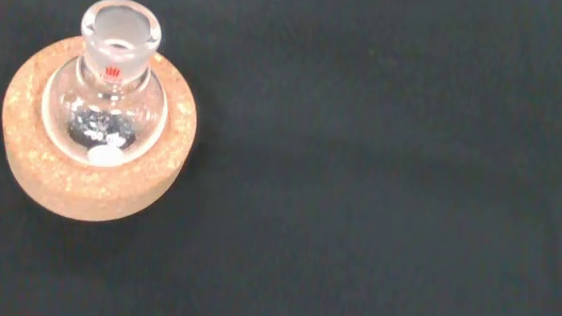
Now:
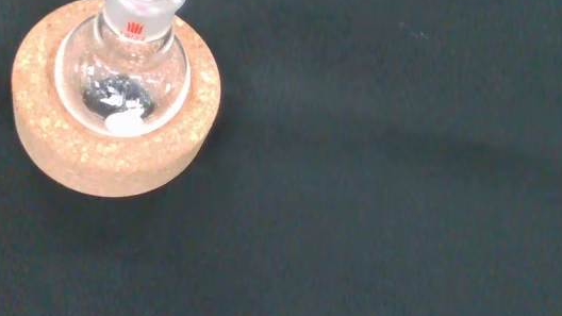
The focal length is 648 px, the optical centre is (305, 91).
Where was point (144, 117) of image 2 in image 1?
[124, 147]
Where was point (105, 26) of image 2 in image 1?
[86, 68]
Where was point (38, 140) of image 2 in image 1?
[27, 172]
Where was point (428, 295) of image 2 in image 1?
[393, 307]
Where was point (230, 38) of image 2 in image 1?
[208, 68]
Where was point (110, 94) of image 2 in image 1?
[92, 128]
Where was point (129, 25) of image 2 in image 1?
[107, 69]
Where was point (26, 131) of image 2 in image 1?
[16, 163]
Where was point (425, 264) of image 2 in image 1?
[390, 278]
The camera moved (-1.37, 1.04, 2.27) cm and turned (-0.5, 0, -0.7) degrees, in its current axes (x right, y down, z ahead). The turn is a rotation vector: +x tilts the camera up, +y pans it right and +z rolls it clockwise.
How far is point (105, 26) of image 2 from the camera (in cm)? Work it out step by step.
Match in image 1: (86, 68)
Lens distortion: small
Without the rotation = (86, 68) rotated by (0.5, 0, 0.7) degrees = (86, 60)
Parallax in y = 60 - 26 = 34 px
Pixels from centre = 60 - 91 = -31 px
Depth = (focal length * move down - pixels from centre * move ahead) / parallax = (648 * 1.04 - (-31) * 2.27) / 34 = (673.92 - (-70.37)) / 34 = 744.29 / 34 = 21.9 cm
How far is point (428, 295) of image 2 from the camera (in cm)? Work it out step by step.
Match in image 1: (393, 307)
Lens distortion: small
Without the rotation = (393, 307) rotated by (0.5, 0, 0.7) degrees = (390, 302)
Parallax in x = 390 - 428 = -38 px
Pixels from centre = 390 - 305 = 85 px
Depth = (focal length * move right - pixels from centre * move ahead) / parallax = (648 * (-1.37) - 85 * 2.27) / (-38) = (-887.76 - 192.95) / (-38) = -1080.71 / (-38) = 28.4 cm
